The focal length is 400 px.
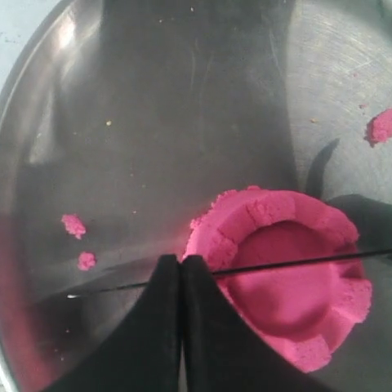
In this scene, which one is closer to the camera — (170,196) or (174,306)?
(174,306)

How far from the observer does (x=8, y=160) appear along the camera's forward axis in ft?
0.463

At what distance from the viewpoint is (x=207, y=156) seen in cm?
17.4

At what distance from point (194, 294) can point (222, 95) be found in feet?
0.362

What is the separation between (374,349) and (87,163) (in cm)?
14.8

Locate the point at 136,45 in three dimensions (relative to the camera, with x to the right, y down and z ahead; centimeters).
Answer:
(-2.5, -6.4, 16.9)

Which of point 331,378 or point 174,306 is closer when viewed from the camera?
point 174,306

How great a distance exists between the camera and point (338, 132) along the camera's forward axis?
19.5cm

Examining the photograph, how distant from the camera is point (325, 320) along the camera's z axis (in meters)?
0.150

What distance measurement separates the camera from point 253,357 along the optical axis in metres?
0.070

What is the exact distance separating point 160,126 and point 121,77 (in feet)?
0.085

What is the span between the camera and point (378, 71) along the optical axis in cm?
20.6

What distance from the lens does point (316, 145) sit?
191 mm

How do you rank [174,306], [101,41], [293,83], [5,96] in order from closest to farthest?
1. [174,306]
2. [5,96]
3. [101,41]
4. [293,83]

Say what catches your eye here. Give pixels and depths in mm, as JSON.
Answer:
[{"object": "steel plate", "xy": [120, 123], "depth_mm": 163}, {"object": "black knife", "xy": [282, 265], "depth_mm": 150}, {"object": "pink dough", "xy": [282, 305], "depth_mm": 149}]

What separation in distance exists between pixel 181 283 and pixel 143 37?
116 millimetres

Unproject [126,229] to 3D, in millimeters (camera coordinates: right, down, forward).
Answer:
(-27, 13, 159)

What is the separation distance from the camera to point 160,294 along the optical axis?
3.63 inches
